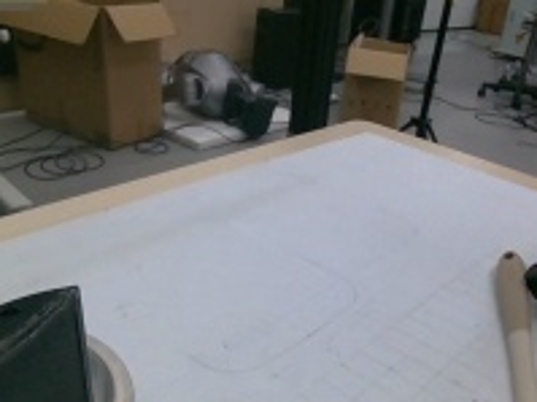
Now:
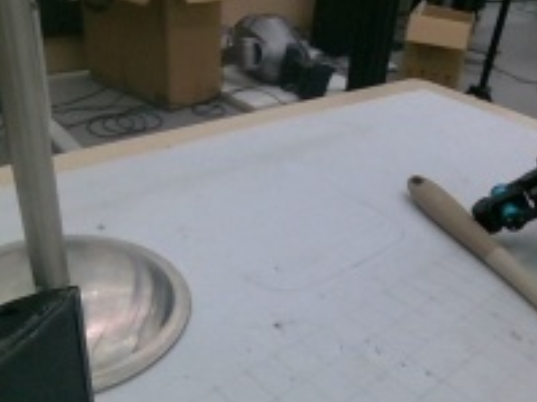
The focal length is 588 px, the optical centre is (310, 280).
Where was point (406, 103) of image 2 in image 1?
[350, 149]
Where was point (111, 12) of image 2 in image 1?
[46, 51]
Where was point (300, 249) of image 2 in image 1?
[250, 321]
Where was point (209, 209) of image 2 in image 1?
[150, 280]
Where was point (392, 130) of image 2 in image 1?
[338, 179]
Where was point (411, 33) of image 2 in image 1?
[351, 66]
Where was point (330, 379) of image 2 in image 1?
out of view
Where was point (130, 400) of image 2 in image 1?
out of view
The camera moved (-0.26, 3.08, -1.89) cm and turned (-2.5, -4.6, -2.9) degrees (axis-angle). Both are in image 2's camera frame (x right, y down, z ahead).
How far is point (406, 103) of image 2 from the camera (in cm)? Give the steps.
In image 1: (350, 149)
Lens distortion: small
Corrected for the turn = (350, 149) rotated by (2.5, 4.6, 2.9) degrees = (406, 124)
Disparity in y = 124 − 103 = 21 px
Pixels from centre = 124 − 280 = -156 px
Depth = (focal length × move down − pixels from centre × move ahead) / disparity = (588 × 3.08 − (-156) × (-1.89)) / 21 = (1811.04 − 294.84) / 21 = 1516.2 / 21 = 72.2 cm
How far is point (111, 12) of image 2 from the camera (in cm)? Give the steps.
In image 1: (46, 51)
Lens distortion: small
Corrected for the turn = (46, 51) rotated by (2.5, 4.6, 2.9) degrees = (109, 17)
Disparity in y = 17 − 12 = 5 px, too small to triangulate
Depth by eye ≈ 217.3 cm
